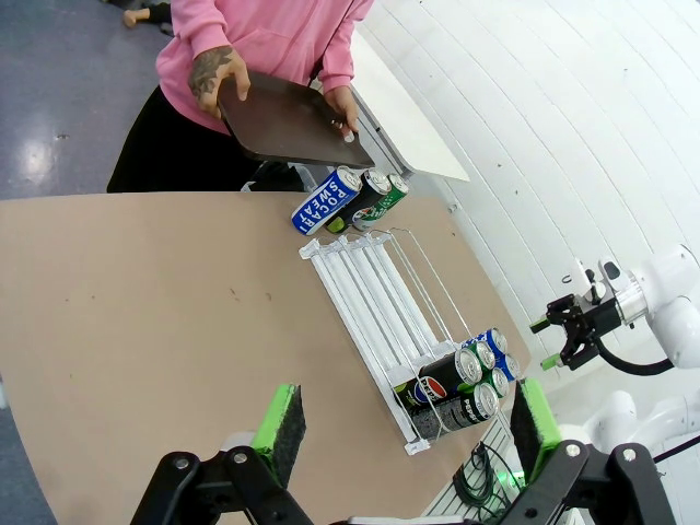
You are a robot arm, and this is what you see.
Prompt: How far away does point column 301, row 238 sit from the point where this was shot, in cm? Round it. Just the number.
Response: 67

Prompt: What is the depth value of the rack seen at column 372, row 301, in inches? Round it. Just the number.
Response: 27

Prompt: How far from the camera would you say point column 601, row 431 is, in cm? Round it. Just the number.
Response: 80

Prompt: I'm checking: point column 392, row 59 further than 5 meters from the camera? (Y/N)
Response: N.

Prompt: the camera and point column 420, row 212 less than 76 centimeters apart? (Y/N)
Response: N.

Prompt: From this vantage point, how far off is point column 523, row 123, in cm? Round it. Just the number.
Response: 181

